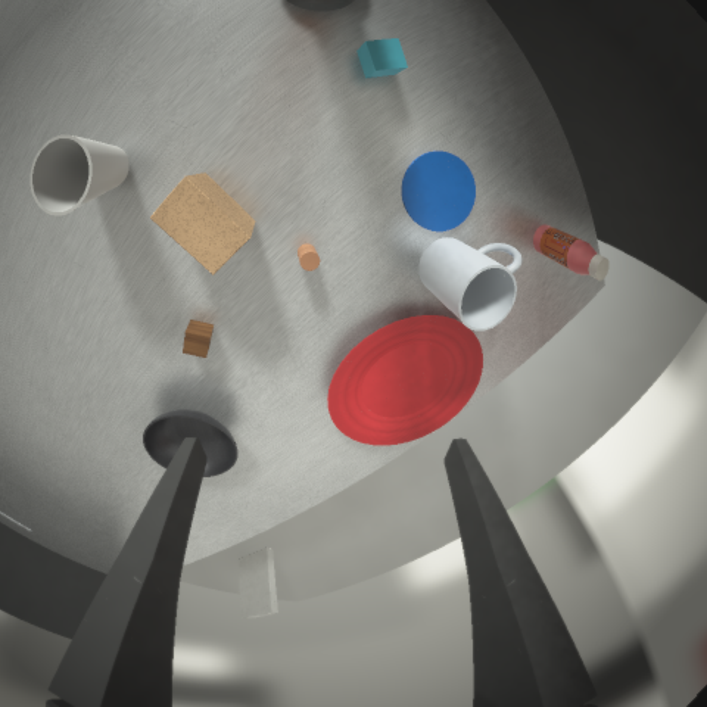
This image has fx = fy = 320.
Distance from the claw tips to the cube @ (382,58) is estimated at 32.6 cm.
The off-center distance of the box @ (203,221) from the gripper centerline is 9.9 cm left.
From the end effector fingertips to the cup @ (69,173) it is 33.5 cm.
In the photo, the block @ (198,339) is found to the left of the gripper.
